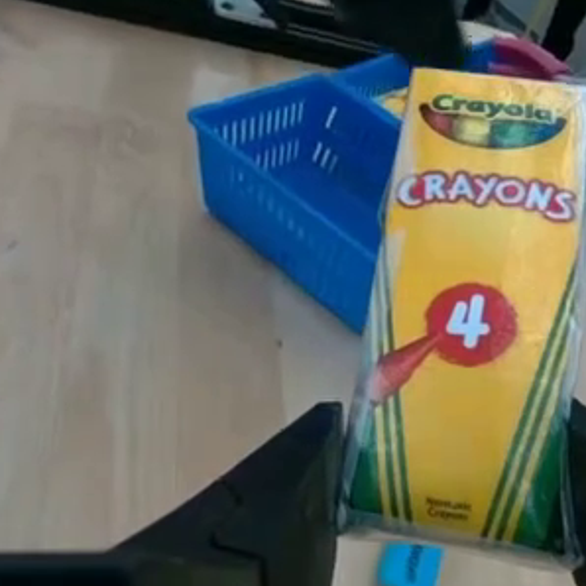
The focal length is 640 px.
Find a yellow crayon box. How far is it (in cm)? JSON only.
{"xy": [453, 468], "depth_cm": 9.3}
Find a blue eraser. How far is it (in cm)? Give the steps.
Position in the image: (410, 559)
Opposite edges: (379, 565), (437, 577)
Span in pixels = √((437 − 379)² + (577 − 565)²) = 59 px
Real span ≈ 2.3 cm
Depth = focal length × real span / span in pixels = 640 × 2.3 / 59 = 24.9 cm
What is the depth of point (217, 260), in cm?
33.9
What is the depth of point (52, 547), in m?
0.220
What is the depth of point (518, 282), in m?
0.104
